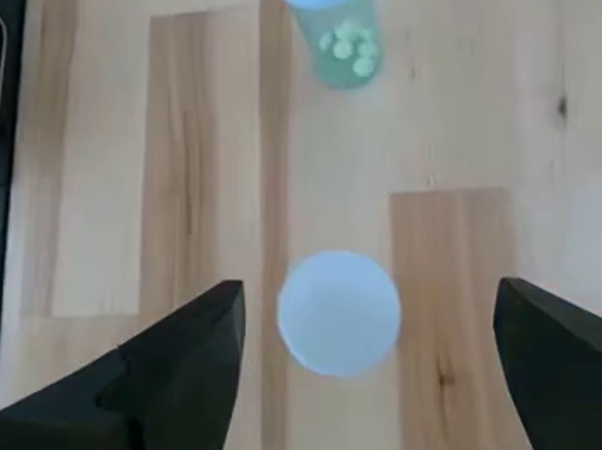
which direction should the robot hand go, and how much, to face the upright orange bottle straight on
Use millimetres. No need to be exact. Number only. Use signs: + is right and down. [-7, 5]
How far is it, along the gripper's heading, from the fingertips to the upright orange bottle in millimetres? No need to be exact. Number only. 5
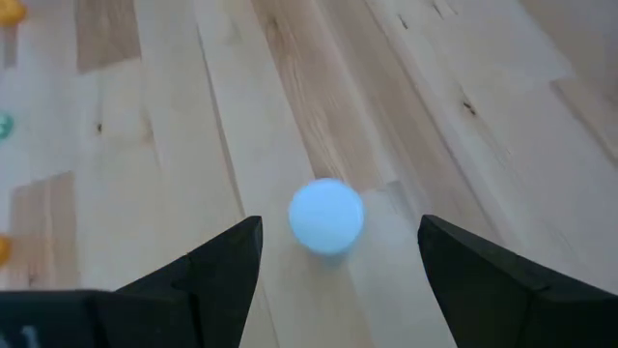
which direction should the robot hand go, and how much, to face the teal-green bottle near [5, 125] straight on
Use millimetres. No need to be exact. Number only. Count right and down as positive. [-214, -15]
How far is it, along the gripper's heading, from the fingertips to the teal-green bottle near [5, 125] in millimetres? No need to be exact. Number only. 106
